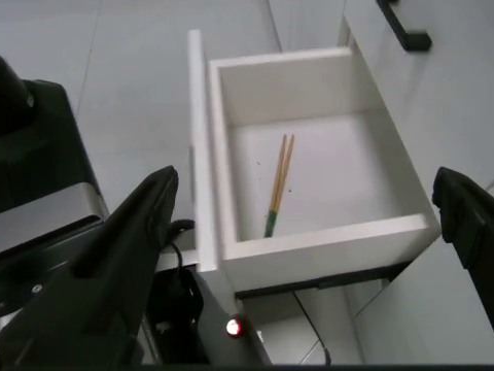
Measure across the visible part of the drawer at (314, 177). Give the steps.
Actual size ~ 33.6 cm
Endpoints: (308, 51), (320, 277)
Size in the image = sqrt((320 - 308)**2 + (277 - 51)**2) = 226 px
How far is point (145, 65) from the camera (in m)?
1.188
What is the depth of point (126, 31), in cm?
129.8
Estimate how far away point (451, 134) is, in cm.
28.4
